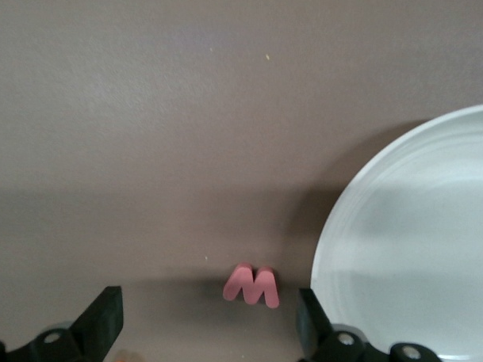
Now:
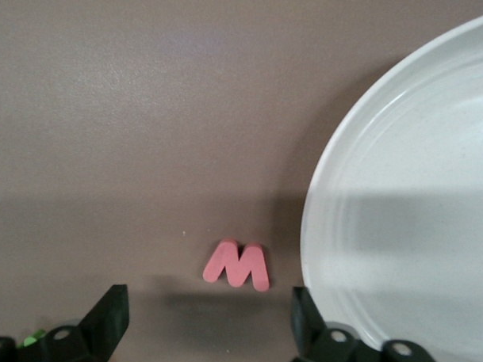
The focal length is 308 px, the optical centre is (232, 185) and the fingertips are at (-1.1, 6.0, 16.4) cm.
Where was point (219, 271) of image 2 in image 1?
[237, 291]
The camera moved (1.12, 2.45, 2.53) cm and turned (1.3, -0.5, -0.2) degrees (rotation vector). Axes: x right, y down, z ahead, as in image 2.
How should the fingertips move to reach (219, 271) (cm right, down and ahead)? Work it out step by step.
In image 1: (237, 291)
Lens distortion: small
Corrected for the turn = (237, 291) rotated by (-1.3, 0.5, 0.2) degrees = (239, 299)
Parallax in y = 299 - 271 = 28 px
Pixels from centre = 299 - 185 = 114 px
Depth = (focal length * move down - pixels from centre * move ahead) / parallax = (308 * 2.45 - 114 * 2.53) / 28 = (754.6 - 288.42) / 28 = 466.18 / 28 = 16.6 cm
Right of the camera = (x - centre x) * depth / focal length = (219 - 232) * 16.6 / 308 = -0.7 cm
Down from the camera = (y - centre y) * depth / focal length = (271 - 185) * 16.6 / 308 = 4.6 cm
Offset = (right, down, depth) - fingertips = (-0.7, 4.6, 16.6) - (-1.1, 6.0, 16.4) = (0.4, -1.4, 0.2) cm
Between the fingers? maybe
